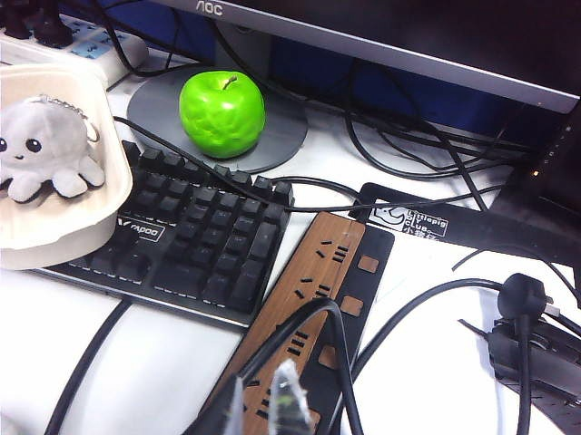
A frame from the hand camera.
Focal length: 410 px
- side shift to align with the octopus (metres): 0.167 left
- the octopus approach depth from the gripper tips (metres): 0.202
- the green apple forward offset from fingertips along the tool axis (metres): 0.292
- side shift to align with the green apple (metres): 0.061 left
